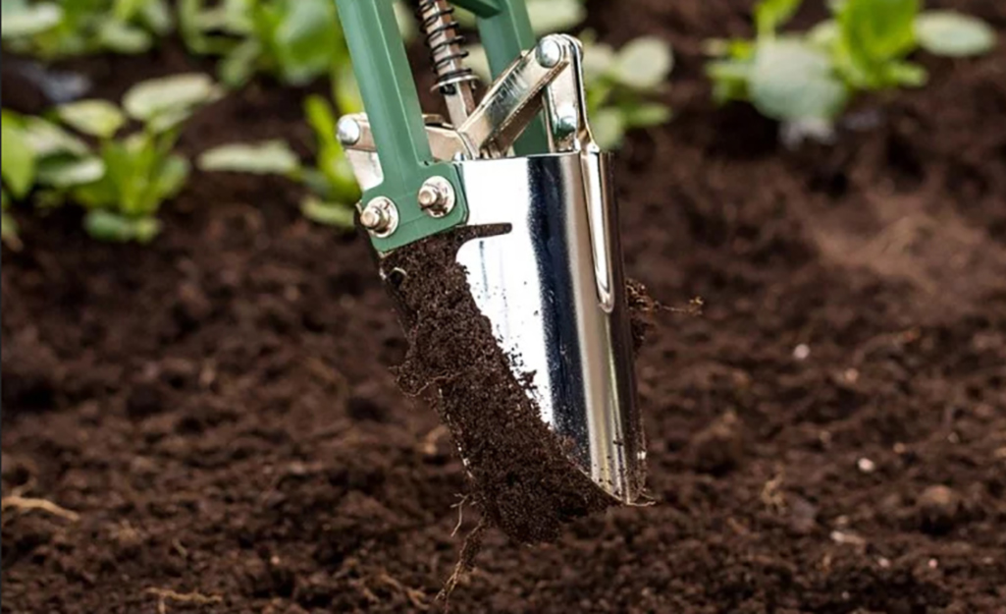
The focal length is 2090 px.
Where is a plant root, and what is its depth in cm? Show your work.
Pixel: (464, 561)
Endpoints: (444, 610), (486, 519)
Size in pixels = √((486 − 444)² + (610 − 519)²) = 100 px
Real size ≈ 4.3 cm
Depth = focal length × real size ÷ size in pixels = 2090 × 4.3 ÷ 100 = 89.9 cm
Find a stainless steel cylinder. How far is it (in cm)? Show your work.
Pixel: (562, 303)
Endpoints: (517, 158), (619, 499)
Size in pixels = √((619 − 517)² + (499 − 158)²) = 356 px
Real size ≈ 14.2 cm
Depth = focal length × real size ÷ size in pixels = 2090 × 14.2 ÷ 356 = 83.4 cm
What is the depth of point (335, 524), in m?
1.047
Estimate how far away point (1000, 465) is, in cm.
112.2
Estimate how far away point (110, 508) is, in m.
1.087
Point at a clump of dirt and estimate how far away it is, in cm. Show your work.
Pixel: (482, 396)
Endpoints: (406, 248), (555, 537)
Size in pixels = √((555 − 406)² + (537 − 248)²) = 325 px
Real size ≈ 13.3 cm
Depth = focal length × real size ÷ size in pixels = 2090 × 13.3 ÷ 325 = 85.5 cm
